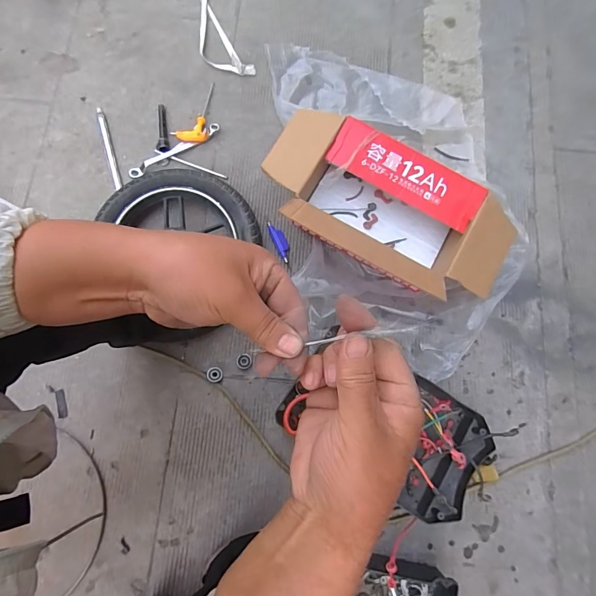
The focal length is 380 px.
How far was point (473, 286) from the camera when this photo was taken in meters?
0.745

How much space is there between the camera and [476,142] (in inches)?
36.17

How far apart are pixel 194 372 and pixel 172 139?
1.802 feet

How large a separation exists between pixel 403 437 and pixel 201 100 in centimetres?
97.1

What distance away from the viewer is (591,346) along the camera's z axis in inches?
32.34

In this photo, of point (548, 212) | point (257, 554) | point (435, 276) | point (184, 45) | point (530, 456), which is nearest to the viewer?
point (257, 554)

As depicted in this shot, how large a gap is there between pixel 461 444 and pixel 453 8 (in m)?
1.118

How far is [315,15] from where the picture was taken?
1003mm

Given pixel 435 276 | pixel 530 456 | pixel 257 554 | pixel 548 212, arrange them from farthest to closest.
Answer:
1. pixel 548 212
2. pixel 530 456
3. pixel 435 276
4. pixel 257 554

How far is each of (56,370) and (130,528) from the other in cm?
33.7

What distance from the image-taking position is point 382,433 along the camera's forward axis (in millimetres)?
215

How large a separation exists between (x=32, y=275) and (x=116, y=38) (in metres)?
1.047

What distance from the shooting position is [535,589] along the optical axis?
0.701m

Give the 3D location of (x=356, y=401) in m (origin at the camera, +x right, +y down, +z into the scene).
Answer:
(0.033, 0.059, 0.216)

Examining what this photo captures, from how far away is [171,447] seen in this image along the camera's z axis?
738 millimetres

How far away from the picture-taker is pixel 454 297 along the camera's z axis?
0.808 m

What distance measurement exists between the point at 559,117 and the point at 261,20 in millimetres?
809

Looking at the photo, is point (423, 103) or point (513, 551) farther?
point (423, 103)

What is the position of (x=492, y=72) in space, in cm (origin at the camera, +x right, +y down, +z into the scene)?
(50.7, -58.7, 98.9)

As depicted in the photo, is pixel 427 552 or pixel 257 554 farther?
pixel 427 552

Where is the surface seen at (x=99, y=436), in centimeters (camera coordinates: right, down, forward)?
(-38.6, 26.9, 73.6)

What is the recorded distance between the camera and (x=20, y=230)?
23.1 cm

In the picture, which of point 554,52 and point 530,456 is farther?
point 554,52
